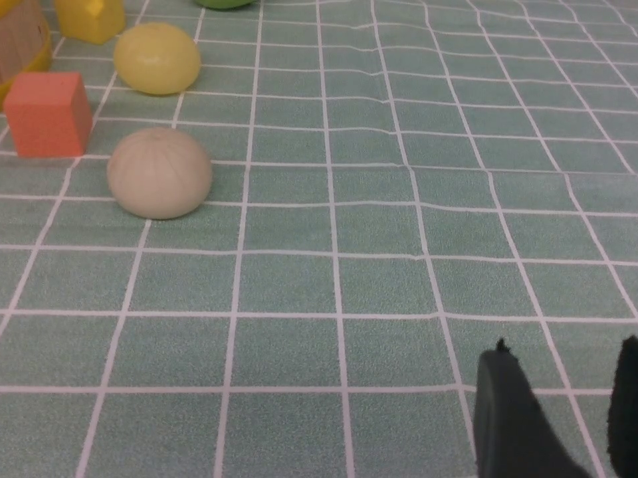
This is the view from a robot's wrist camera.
farther item, the spot at pixel 353,54 vs the spot at pixel 465,308: The spot at pixel 353,54
distance the spot at pixel 353,54 to the spot at pixel 404,332: 11.1 inches
the spot at pixel 340,223 range from camera: 12.8 inches
